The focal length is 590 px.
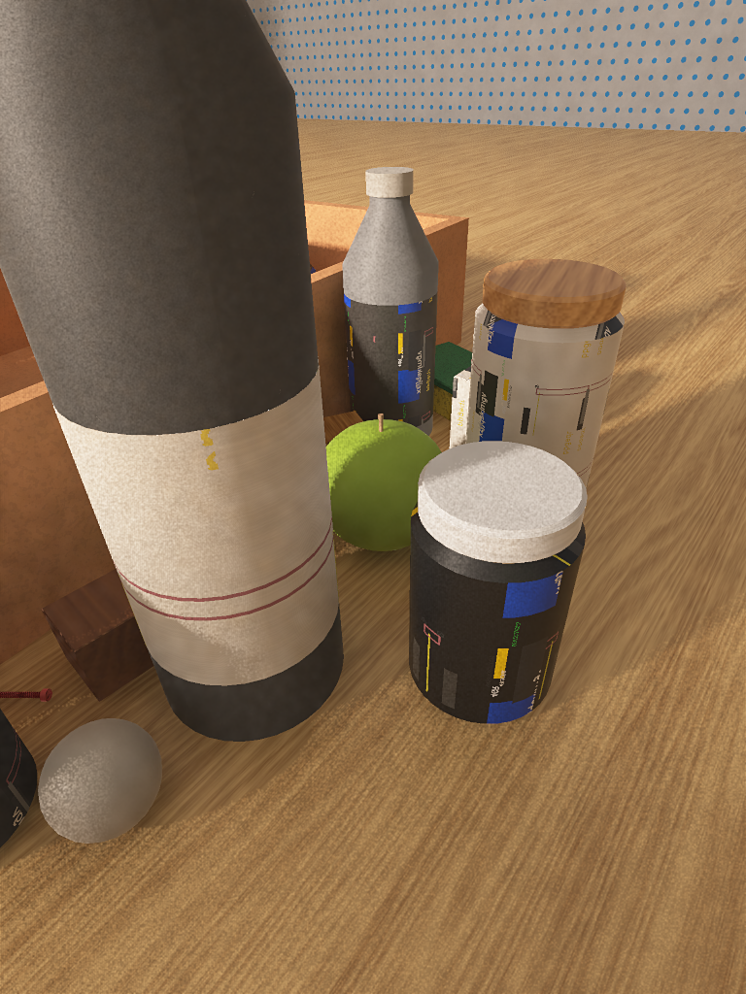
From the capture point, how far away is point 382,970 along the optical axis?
0.193 metres

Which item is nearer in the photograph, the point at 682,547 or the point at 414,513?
the point at 414,513

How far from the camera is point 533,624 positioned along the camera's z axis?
0.222 m

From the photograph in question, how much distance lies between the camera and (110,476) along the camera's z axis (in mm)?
181

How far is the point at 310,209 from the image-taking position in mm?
627

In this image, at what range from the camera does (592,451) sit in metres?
0.333

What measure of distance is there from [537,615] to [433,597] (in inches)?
1.53

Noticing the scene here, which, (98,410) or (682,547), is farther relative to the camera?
(682,547)

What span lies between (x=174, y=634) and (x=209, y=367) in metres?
0.110

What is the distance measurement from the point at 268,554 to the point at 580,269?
0.224 m

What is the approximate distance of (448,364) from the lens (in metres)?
0.500

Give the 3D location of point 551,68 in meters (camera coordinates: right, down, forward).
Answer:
(0.721, -1.734, 2.394)

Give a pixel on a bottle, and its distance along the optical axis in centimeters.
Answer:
(391,306), 38.8 centimeters

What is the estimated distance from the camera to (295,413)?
188 mm

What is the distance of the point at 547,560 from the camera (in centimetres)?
20.9

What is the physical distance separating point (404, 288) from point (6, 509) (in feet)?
0.854

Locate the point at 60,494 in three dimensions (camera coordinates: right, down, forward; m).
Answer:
(-0.155, -0.001, 0.294)

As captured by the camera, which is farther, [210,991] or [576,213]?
[576,213]

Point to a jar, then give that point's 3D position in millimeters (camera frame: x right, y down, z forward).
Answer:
(545, 356), at (83, -68, 286)
